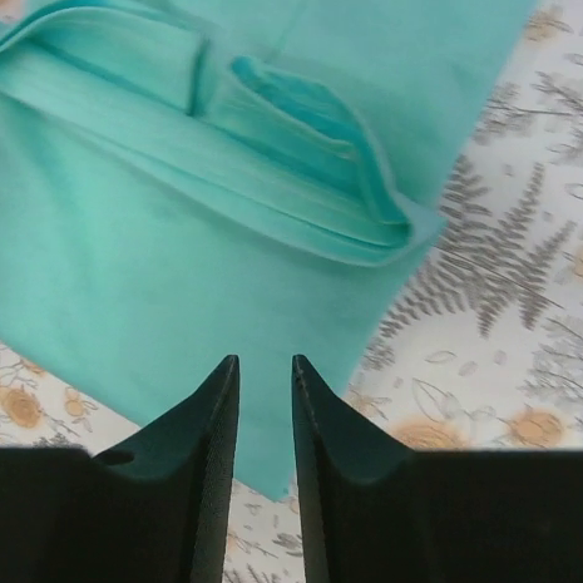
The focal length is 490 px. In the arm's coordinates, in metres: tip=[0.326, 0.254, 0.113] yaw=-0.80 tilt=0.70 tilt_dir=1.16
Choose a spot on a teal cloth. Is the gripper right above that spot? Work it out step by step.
Teal cloth: at (211, 172)
Where the gripper would land: (320, 305)
Gap right in the image ≈ -0.046 m
Gap up in the image ≈ 0.059 m
Image right, in the arm's axes = (cos(yaw), sin(yaw)) = (cos(-0.80), sin(-0.80)) = (0.697, -0.717)
Image up, in the arm's axes = (-sin(yaw), cos(yaw)) = (0.717, 0.697)
Move = gap right × image right + gap up × image up = -0.046 × (0.697, -0.717) + 0.059 × (0.717, 0.697) = (0.010, 0.074) m
New position = tip + move = (0.326, 0.254) + (0.010, 0.074) = (0.336, 0.328) m
Distance to move = √(0.010² + 0.074²) = 0.075 m
Lined up (within 0.02 m)? 0.075 ≥ 0.02, so no
